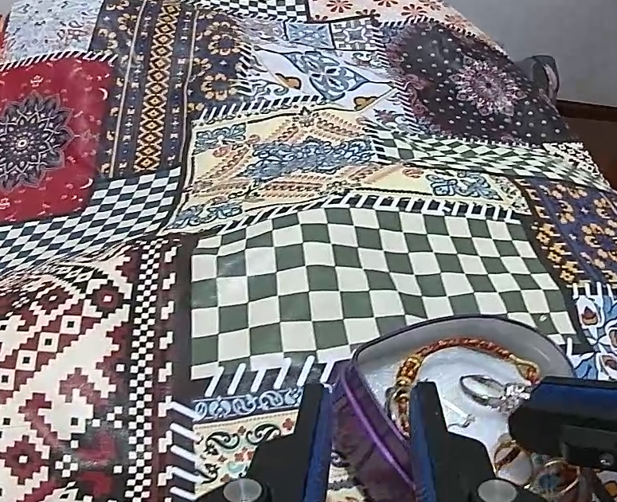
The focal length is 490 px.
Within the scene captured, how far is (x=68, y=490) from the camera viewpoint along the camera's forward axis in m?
0.161

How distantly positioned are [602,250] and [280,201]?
0.740ft

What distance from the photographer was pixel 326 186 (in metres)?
0.309

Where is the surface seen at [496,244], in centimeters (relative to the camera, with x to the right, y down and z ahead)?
(11.4, -0.5, 28.3)

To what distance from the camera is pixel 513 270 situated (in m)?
0.267

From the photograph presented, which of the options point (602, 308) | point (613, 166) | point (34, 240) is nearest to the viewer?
point (602, 308)

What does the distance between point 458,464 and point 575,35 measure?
6.628 ft

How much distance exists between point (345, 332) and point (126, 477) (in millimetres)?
118

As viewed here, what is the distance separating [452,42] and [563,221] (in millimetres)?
448

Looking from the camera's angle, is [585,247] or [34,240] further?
[34,240]

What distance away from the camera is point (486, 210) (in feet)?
0.985

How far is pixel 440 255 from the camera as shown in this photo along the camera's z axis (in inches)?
10.52

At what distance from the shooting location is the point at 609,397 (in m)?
0.126

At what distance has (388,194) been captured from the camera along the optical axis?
29.5 centimetres

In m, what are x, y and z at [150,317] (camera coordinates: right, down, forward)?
(-0.078, 0.031, 0.228)

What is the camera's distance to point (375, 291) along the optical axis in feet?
0.780

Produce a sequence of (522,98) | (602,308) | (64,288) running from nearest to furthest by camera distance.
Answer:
(64,288) < (602,308) < (522,98)

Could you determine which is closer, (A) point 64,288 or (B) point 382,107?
(A) point 64,288

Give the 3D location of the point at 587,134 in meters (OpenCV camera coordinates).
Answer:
(1.149, -0.509, 1.771)

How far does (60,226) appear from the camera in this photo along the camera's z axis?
1.233ft

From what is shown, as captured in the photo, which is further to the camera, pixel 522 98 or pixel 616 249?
pixel 522 98

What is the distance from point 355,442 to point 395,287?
98 mm

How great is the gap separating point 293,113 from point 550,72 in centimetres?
133.9
